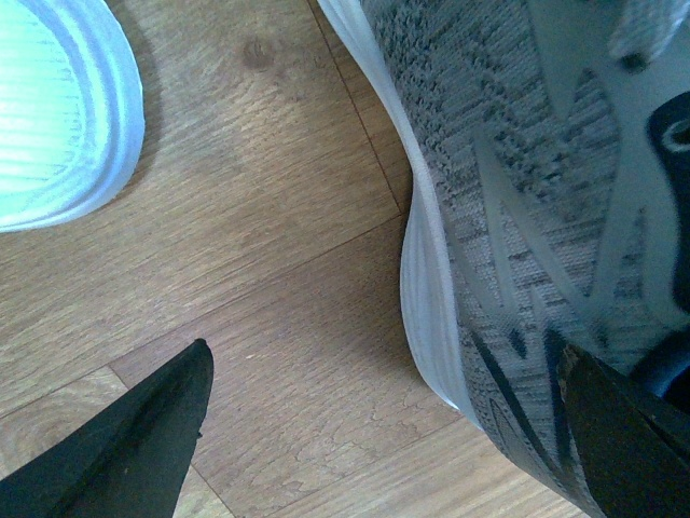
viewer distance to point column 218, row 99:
14 centimetres
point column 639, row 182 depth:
7 centimetres
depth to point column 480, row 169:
9 centimetres
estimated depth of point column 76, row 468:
6 centimetres
